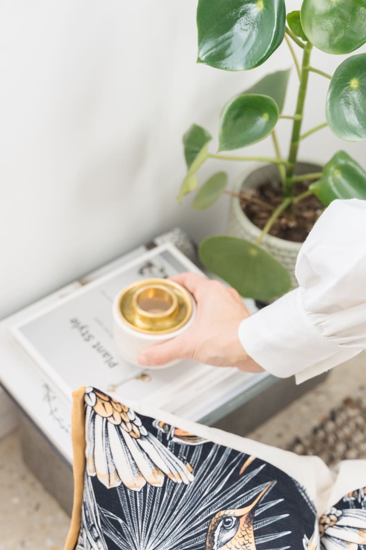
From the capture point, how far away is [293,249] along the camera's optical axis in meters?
1.14

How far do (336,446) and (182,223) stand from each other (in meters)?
0.52

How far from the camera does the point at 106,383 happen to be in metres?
1.05

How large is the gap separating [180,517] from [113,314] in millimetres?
318

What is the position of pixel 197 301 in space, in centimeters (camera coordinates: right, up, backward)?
(2, -4, -105)

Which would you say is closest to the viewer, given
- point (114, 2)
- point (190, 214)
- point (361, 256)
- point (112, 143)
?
point (361, 256)

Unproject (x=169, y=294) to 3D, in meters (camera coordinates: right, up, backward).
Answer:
(-0.02, -0.03, -1.06)

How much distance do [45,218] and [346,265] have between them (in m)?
0.52

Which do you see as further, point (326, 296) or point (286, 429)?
point (286, 429)

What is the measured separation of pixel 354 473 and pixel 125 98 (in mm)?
610

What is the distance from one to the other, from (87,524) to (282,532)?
0.77ft

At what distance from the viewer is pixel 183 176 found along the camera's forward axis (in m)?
1.25

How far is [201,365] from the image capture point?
1.07 m

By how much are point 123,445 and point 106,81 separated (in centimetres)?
49

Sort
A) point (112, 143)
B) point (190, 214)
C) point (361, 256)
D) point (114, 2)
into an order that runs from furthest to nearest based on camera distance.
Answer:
1. point (190, 214)
2. point (112, 143)
3. point (114, 2)
4. point (361, 256)

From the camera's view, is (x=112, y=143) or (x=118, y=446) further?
(x=112, y=143)

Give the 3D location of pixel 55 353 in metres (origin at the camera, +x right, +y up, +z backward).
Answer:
(-0.20, -0.12, -1.08)

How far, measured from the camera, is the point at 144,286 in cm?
107

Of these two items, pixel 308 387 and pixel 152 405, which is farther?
pixel 308 387

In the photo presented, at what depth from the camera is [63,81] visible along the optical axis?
92cm

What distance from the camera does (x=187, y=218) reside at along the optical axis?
1.36 meters

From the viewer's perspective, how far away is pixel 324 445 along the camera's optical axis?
1.35m

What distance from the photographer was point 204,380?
3.48 ft
